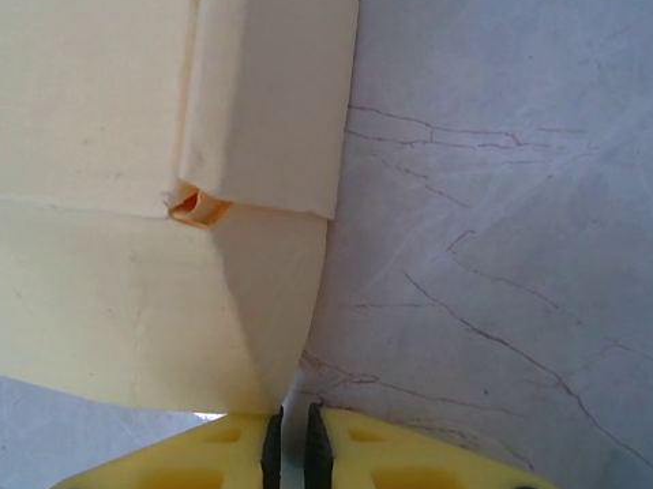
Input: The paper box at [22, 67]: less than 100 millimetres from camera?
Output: Yes.
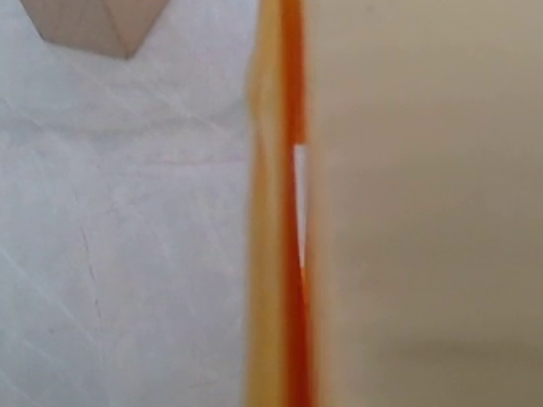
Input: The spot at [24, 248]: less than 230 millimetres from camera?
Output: Yes.
